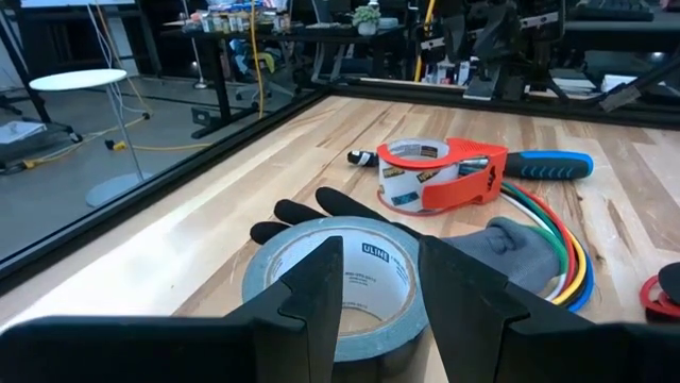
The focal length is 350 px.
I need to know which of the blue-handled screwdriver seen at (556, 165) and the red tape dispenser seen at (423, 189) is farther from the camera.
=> blue-handled screwdriver
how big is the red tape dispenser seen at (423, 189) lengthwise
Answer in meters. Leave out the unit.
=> 0.129
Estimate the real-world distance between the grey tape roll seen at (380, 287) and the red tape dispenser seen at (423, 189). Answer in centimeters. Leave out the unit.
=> 14.1
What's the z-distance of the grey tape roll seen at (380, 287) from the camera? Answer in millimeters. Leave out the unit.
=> 227
